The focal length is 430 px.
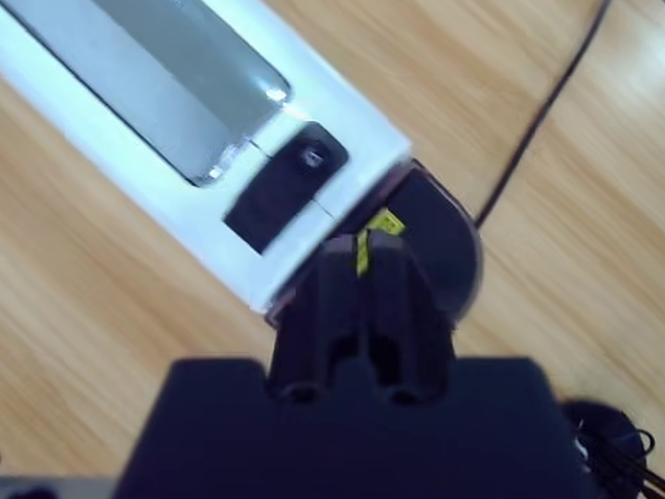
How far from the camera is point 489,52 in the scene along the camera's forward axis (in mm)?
369

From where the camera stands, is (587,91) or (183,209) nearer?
(183,209)

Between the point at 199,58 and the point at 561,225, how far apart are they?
0.326m

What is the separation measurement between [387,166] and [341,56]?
0.831 feet

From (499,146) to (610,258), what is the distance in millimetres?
138

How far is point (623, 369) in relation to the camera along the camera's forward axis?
0.357 meters

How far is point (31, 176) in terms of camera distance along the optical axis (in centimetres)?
37.2

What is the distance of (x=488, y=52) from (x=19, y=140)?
40.6 cm

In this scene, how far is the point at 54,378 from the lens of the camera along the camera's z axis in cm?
36.5

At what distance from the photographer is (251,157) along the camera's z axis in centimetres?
14.8

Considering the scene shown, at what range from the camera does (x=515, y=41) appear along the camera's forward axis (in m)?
0.369

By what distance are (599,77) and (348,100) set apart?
1.046 ft

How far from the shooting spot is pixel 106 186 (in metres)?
0.370

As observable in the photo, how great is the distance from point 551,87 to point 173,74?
0.336m

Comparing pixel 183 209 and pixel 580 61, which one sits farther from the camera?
pixel 580 61

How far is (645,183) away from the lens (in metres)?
0.361

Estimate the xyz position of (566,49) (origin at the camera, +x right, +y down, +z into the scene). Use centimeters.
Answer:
(20.4, -17.5, 36.7)

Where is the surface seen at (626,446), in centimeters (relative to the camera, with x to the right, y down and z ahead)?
(24.5, 16.4, 34.0)

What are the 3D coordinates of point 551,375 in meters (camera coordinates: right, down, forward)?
(0.190, 0.109, 0.359)

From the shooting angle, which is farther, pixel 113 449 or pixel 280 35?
pixel 113 449

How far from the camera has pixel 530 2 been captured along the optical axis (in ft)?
1.213
